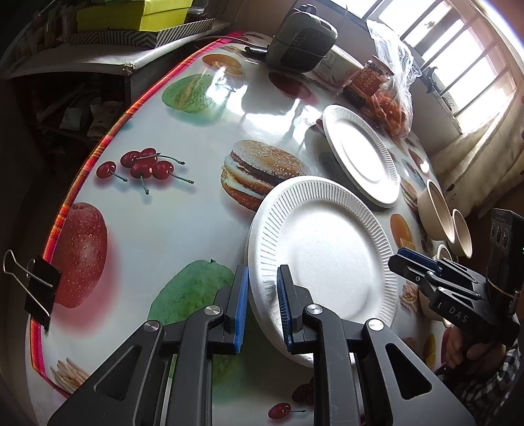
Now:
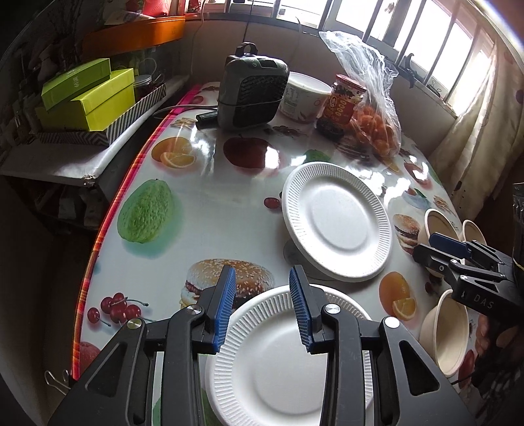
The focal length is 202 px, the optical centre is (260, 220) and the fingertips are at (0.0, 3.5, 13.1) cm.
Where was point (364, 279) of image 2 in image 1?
[379, 204]
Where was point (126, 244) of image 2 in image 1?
[170, 110]
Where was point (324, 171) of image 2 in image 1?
[351, 118]
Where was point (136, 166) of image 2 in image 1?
[186, 64]
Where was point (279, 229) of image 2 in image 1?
[315, 144]
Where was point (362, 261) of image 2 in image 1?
[378, 192]
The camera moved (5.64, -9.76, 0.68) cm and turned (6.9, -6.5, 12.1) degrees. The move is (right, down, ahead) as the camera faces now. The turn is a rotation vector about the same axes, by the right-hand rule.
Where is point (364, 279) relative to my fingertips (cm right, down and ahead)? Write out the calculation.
In image 1: (379, 204)
Lens distortion: too large to triangulate
Depth ≈ 20.7 cm
Right of the camera ≈ 12.2 cm
Down from the camera ≈ 6.9 cm
From the fingertips = (right, down, depth) − fingertips = (12.2, 6.9, 20.7) − (0.0, 3.5, 13.1) = (12.2, 3.4, 7.6) cm
Between the fingers? no
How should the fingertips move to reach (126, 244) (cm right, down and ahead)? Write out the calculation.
In image 1: (170, 110)
Lens distortion: too large to triangulate
Depth ≈ 18.6 cm
Right of the camera ≈ -14.9 cm
Down from the camera ≈ 2.7 cm
From the fingertips = (right, down, depth) − fingertips = (-14.9, 2.7, 18.6) − (0.0, 3.5, 13.1) = (-14.9, -0.8, 5.5) cm
Between the fingers? no
